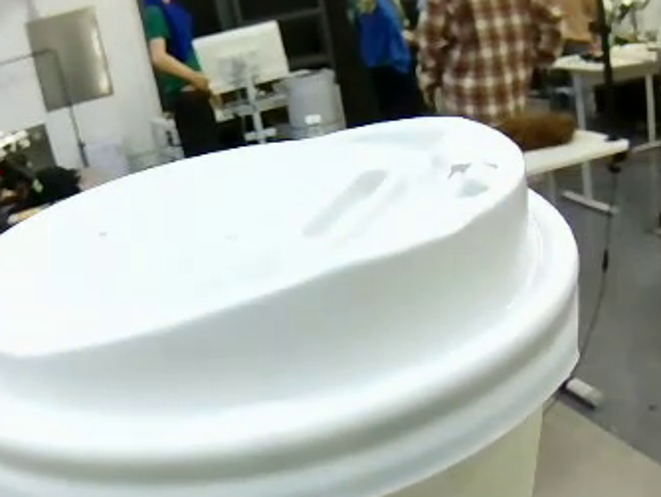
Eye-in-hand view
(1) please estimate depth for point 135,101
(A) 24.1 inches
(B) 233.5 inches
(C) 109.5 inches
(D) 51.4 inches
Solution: (B) 233.5 inches
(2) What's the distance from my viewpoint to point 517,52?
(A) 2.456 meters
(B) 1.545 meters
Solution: (A) 2.456 meters
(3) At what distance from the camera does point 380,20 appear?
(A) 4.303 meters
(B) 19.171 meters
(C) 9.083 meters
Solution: (A) 4.303 meters
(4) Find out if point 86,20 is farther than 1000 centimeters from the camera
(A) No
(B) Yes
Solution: (A) No
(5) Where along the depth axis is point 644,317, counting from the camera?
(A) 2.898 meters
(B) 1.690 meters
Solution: (A) 2.898 meters
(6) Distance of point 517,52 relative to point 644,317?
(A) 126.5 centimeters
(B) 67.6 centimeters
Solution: (A) 126.5 centimeters
